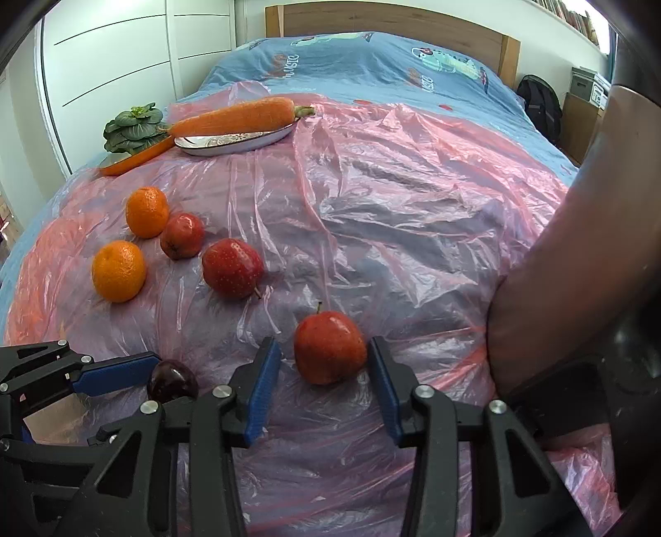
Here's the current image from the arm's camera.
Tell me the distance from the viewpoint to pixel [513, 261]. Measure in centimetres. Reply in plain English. The z-distance from the camera to pixel [513, 261] is 14.6 centimetres.
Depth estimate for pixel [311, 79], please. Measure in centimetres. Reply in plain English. The range from the camera to pixel [311, 79] is 67.2 centimetres.
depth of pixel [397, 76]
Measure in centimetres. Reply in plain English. From the viewpoint of this photo, pixel [397, 76] is 67.1 centimetres away.
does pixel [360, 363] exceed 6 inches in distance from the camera No
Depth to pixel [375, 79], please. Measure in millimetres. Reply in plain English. The distance from the camera to pixel [375, 79] is 662 millimetres.
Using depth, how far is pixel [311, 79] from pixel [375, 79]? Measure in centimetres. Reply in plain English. The distance separating pixel [311, 79] and pixel [375, 79] is roughly 21.9 centimetres.
